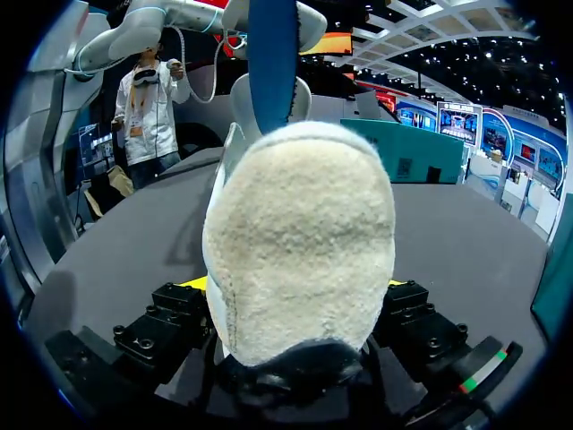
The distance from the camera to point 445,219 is 9.3 inches.
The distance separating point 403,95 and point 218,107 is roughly 181.6 inches.
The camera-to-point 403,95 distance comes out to 149.4 inches.
